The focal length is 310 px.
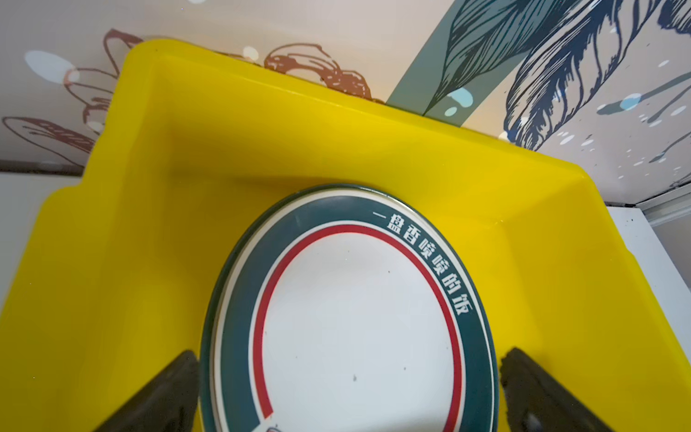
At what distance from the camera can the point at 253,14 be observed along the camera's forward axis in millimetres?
149

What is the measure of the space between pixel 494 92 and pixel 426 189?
0.090 meters

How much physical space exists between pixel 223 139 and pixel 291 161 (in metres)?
0.046

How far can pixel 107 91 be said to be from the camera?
0.169 m

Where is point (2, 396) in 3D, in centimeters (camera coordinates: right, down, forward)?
(-9.1, 4.4, 8.8)

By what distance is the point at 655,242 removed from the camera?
0.531 meters

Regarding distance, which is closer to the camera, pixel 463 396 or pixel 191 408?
pixel 191 408

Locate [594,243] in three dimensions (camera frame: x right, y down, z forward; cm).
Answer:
(22.5, 2.2, 28.2)

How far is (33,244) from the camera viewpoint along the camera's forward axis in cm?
10.3

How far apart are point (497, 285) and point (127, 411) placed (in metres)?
0.314

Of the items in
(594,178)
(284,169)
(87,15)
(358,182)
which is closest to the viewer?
(87,15)

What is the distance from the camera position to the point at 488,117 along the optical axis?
26.7 centimetres

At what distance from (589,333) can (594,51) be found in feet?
0.731

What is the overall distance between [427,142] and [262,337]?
0.154 m

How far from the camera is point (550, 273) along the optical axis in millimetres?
314

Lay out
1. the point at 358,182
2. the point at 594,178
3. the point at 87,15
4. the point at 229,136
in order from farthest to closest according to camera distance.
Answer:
the point at 594,178 > the point at 358,182 > the point at 229,136 > the point at 87,15

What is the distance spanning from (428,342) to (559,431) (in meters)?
0.159

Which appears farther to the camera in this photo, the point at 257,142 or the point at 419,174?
the point at 419,174

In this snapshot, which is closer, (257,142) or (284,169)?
(257,142)

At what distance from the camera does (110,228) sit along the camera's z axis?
11.4 centimetres

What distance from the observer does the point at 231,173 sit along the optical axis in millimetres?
211

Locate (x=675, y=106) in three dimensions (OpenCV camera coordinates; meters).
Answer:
(0.349, -0.108, 0.315)

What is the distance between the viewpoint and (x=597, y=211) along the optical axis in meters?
0.278
